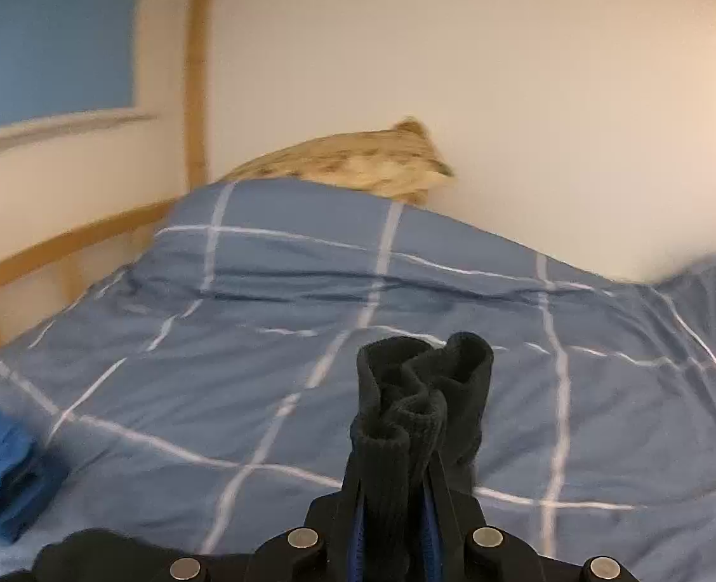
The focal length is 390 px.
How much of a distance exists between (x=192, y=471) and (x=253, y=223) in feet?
1.603

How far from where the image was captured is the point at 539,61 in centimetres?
82.6

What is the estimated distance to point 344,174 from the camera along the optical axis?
2.488 ft

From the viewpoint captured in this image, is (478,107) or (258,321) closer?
(258,321)

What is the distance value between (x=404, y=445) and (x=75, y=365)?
677mm

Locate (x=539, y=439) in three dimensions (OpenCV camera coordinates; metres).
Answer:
(0.194, 0.155, 0.364)

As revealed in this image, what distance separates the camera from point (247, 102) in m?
1.159

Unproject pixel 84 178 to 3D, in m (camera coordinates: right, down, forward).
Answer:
(-0.824, -0.373, 0.939)

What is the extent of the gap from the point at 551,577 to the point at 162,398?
1.667 feet

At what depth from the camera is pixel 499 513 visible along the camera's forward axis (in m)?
0.299

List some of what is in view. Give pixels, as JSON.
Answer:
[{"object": "pants", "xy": [419, 389]}]

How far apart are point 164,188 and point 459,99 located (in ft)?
3.322

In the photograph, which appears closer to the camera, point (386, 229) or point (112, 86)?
point (386, 229)

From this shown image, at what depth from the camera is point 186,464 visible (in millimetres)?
370

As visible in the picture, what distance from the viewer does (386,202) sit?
0.748 meters

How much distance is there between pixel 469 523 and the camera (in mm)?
71

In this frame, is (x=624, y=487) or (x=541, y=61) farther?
(x=541, y=61)

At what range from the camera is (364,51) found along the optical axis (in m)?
0.984
